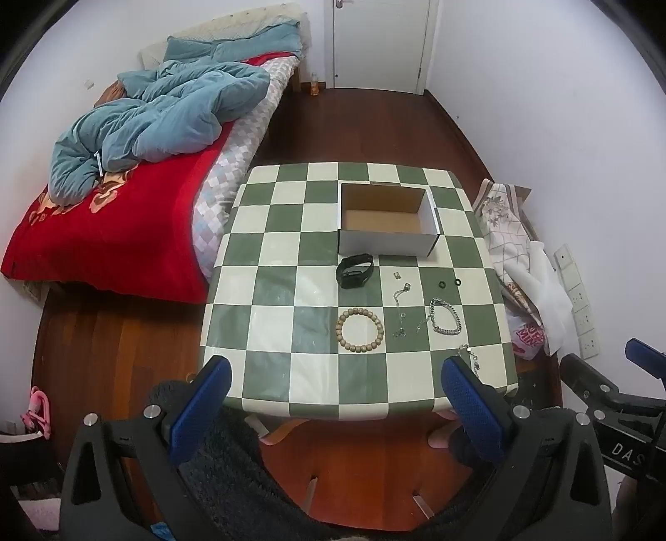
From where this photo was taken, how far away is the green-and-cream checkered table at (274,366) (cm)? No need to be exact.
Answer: Around 38 cm.
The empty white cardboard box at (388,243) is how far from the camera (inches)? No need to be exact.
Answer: Depth: 17 in.
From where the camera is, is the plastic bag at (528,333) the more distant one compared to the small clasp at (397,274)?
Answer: Yes.
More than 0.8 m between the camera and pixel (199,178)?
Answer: No.
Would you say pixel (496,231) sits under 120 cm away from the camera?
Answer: Yes.
